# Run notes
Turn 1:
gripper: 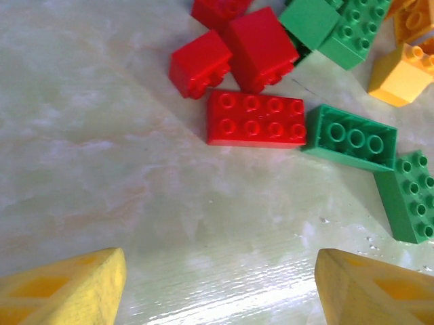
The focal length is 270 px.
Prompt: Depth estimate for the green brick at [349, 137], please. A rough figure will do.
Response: About 18 centimetres.

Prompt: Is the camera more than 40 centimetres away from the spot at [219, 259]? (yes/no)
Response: No.

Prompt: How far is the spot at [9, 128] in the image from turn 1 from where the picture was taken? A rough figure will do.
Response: About 15 centimetres.

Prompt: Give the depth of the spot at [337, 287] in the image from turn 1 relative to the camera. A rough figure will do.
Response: About 8 centimetres.

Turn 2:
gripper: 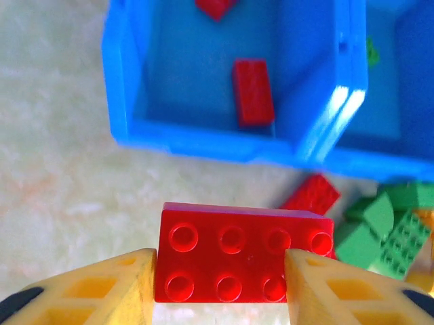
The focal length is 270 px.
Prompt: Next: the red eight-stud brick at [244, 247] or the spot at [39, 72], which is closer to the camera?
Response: The red eight-stud brick at [244, 247].

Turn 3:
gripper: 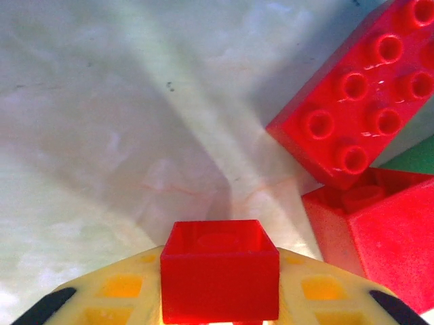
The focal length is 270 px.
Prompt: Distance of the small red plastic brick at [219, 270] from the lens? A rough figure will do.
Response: About 7 centimetres.

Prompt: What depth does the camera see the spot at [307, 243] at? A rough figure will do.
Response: About 11 centimetres.

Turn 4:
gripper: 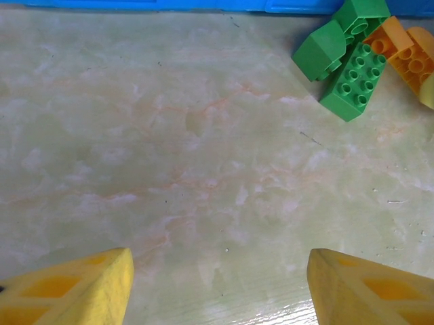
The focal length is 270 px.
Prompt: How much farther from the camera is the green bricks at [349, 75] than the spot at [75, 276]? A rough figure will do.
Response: About 15 centimetres.

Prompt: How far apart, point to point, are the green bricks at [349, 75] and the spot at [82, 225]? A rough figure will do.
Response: About 23 centimetres.

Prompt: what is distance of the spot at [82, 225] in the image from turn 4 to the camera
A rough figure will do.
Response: About 17 centimetres.

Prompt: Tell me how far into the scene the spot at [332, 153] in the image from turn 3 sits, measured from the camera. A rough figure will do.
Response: About 9 centimetres.

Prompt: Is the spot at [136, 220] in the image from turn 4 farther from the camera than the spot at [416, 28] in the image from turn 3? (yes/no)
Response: Yes.

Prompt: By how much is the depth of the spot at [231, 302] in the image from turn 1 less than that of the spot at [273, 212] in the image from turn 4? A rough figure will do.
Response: 3 centimetres.

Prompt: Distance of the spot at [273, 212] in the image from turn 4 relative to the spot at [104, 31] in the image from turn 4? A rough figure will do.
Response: About 19 centimetres.

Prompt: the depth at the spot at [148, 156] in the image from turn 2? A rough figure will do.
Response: About 25 centimetres.

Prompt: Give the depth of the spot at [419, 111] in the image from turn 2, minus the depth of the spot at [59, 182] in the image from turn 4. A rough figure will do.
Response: 11 centimetres.

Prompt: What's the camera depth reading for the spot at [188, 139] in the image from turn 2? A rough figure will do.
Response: About 20 centimetres.

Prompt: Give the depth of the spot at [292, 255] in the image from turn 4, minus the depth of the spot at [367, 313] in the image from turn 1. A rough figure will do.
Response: 13 centimetres.

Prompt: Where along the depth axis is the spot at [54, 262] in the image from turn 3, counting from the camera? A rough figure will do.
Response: About 10 centimetres.

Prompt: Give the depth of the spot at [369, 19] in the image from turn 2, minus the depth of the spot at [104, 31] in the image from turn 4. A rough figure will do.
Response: 12 centimetres.

